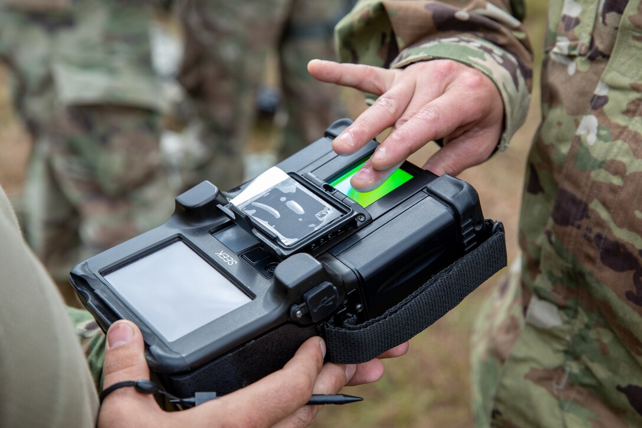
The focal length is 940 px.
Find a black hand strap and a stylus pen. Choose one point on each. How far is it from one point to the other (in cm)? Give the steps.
Black hand strap: pixel (416, 306), depth: about 48.5 cm
Stylus pen: pixel (333, 399), depth: about 47.2 cm
Difference in the image plane: about 6.2 cm
Depth difference = 48.5 - 47.2 = 1.3 cm
Total distance = sqrt(difference in the image plane^2 + depth difference^2) = sqrt(6.2^2 + 1.3^2) = 6.3 cm
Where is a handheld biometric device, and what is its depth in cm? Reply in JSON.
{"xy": [294, 267], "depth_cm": 45.6}
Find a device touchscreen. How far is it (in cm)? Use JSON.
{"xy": [176, 290], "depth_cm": 46.9}
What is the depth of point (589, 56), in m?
0.539
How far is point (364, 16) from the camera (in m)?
0.621
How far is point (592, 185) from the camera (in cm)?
53.1
